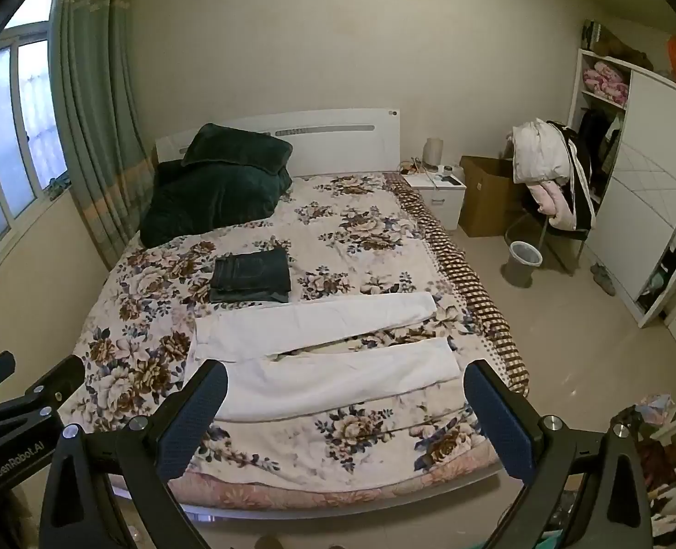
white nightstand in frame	yep
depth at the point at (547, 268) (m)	1.78
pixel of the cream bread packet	not in the image
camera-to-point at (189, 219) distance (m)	1.33
